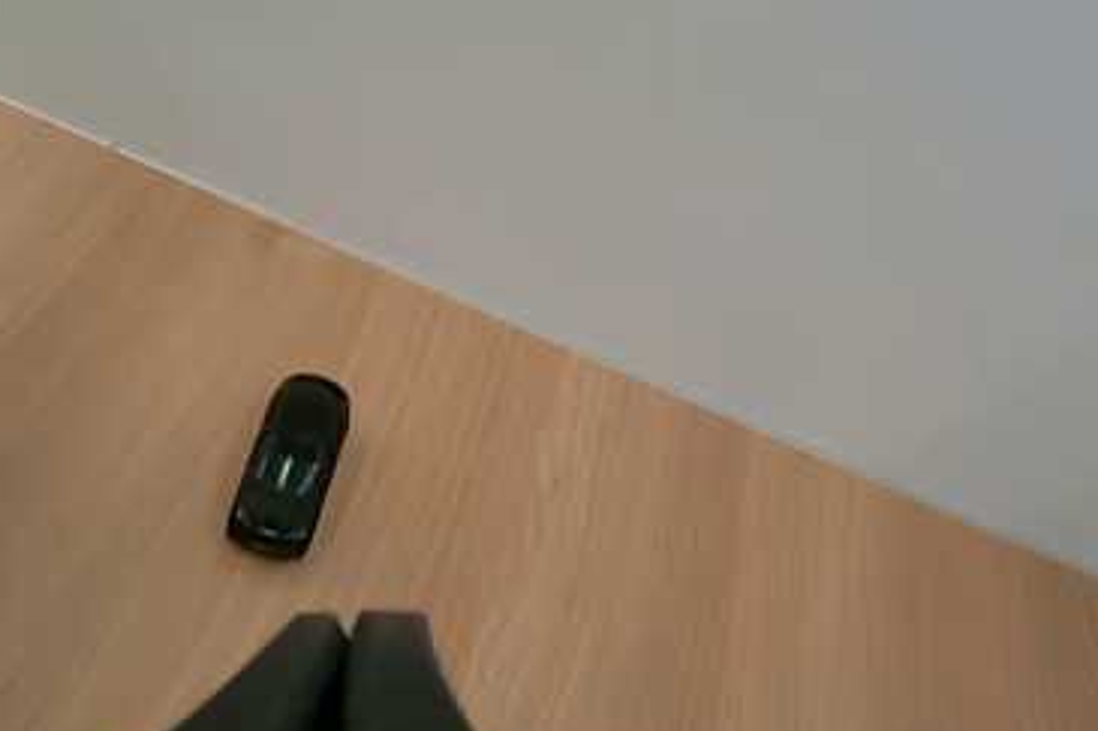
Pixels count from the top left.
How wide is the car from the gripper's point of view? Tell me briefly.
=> Approximately 27 mm.
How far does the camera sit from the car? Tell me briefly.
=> 375 mm, roughly.
